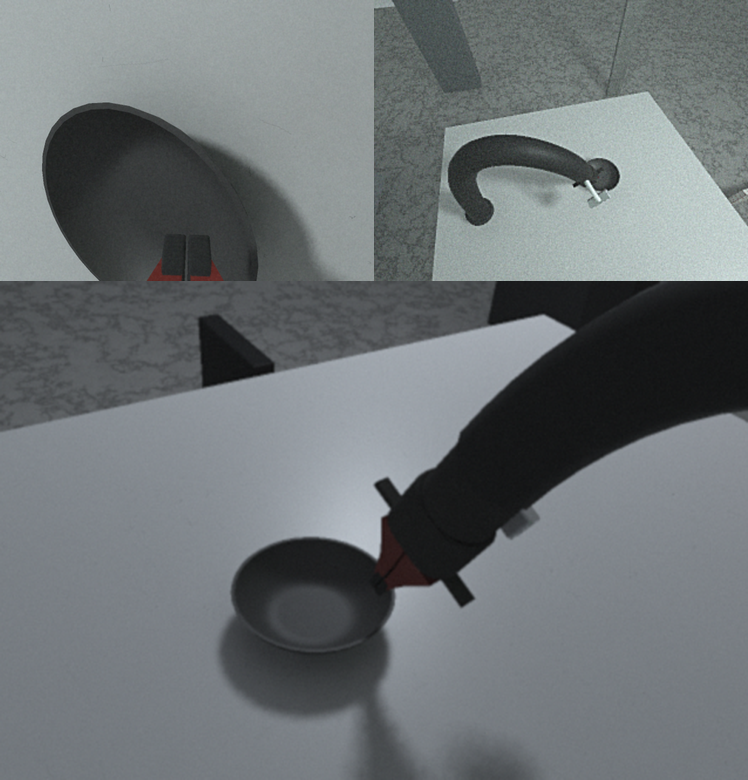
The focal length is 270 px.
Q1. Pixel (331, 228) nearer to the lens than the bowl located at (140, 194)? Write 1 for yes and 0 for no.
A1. 1

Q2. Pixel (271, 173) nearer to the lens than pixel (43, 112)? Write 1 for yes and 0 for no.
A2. 1

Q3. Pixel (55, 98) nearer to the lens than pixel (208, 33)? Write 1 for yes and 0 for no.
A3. 0

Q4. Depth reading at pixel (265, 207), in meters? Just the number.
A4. 0.141

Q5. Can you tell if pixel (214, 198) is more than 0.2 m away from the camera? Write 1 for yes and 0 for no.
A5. 0

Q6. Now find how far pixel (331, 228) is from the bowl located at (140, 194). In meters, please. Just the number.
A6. 0.108

